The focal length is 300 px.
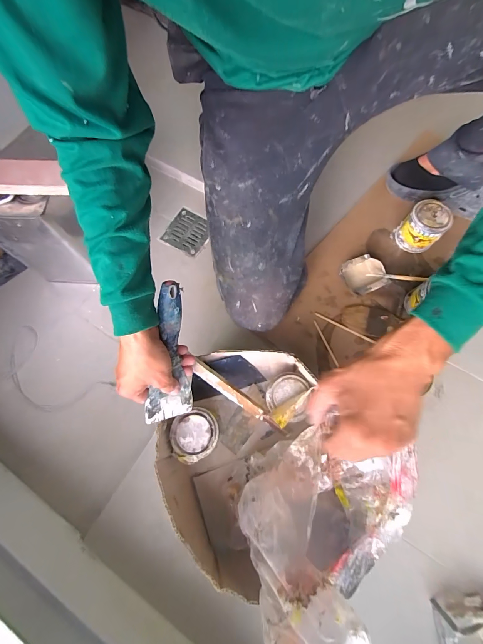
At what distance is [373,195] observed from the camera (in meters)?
0.678

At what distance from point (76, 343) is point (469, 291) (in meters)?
0.673

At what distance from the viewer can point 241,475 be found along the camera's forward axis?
1.661ft

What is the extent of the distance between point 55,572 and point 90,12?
0.696m

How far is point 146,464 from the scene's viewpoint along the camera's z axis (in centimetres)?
55.8

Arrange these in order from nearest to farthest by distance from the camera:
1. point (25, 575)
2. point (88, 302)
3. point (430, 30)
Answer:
1. point (430, 30)
2. point (25, 575)
3. point (88, 302)

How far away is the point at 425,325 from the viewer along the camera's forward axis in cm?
25.4

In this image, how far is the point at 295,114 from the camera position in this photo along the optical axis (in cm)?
37.4

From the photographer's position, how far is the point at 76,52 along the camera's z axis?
227mm

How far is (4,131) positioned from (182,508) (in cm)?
118.2

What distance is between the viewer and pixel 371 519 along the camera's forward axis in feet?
1.324

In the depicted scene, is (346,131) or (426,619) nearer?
(346,131)

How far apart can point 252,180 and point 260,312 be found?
201mm

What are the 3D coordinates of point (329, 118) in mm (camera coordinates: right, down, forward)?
(114, -263, 365)

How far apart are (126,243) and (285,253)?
0.243 m

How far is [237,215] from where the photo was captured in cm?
41.5

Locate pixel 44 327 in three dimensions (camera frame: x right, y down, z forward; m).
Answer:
(-0.424, 0.008, 0.651)

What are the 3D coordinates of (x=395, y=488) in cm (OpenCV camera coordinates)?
(17.2, 18.3, 34.2)

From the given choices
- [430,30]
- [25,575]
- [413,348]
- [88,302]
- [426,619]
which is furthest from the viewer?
[88,302]

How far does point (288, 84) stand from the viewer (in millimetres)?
366

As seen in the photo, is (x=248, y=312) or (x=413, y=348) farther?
(x=248, y=312)

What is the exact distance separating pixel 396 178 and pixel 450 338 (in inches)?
20.61

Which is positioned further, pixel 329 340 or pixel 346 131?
pixel 329 340
